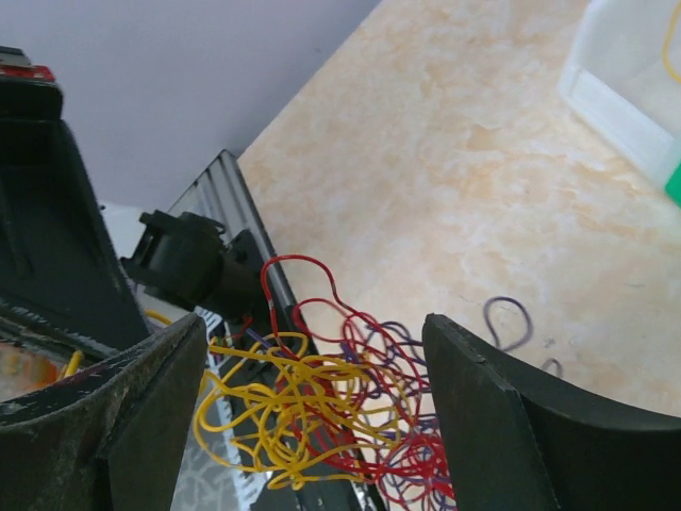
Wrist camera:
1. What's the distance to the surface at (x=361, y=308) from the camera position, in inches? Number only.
17.0
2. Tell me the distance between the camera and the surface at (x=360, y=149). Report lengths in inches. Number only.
20.8
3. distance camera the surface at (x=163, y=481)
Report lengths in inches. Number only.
4.2
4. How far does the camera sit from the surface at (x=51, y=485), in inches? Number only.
2.5
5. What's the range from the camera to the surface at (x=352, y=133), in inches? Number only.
21.7
